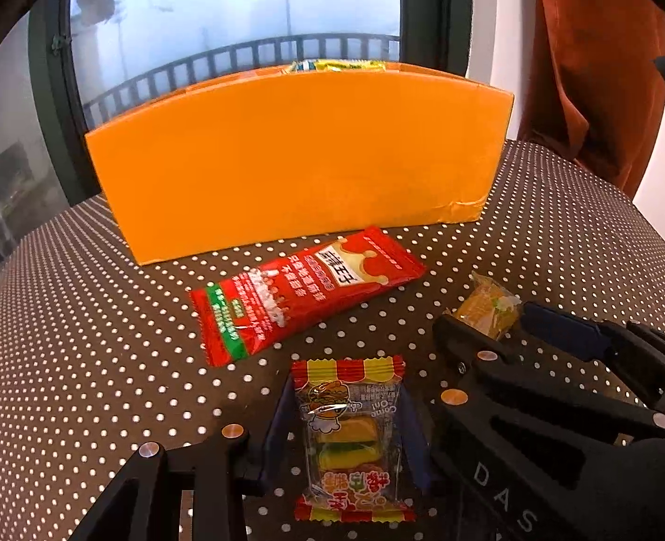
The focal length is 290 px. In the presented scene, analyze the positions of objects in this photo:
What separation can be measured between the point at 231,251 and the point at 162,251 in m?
0.06

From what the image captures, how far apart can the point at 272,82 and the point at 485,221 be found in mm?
202

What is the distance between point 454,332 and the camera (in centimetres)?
11.2

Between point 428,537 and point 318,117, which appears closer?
point 428,537

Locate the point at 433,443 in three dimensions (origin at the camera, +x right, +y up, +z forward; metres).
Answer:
(0.025, -0.042, 0.059)

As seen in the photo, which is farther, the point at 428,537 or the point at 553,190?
the point at 553,190

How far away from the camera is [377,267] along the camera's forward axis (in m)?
0.17

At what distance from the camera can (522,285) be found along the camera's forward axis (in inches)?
6.78

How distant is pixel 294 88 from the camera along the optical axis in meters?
0.14

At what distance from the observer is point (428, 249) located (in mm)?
200

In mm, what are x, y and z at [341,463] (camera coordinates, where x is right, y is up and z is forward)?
(3, -69, 86)

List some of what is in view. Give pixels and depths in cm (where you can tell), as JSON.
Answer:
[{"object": "balcony railing", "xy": [228, 57]}, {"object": "burger gummy packet", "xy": [352, 428], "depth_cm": 9.3}, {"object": "tall orange box", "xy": [294, 165], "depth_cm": 17.0}, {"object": "long red snack packet", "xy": [303, 291], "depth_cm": 15.8}, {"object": "rust-coloured curtain", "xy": [599, 71]}]

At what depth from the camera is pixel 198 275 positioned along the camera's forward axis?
0.625 ft

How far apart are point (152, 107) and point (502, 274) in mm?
251

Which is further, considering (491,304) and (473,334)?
(491,304)

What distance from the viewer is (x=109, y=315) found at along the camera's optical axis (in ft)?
0.55

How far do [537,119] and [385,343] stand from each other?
60.4cm

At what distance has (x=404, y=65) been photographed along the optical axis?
0.30m
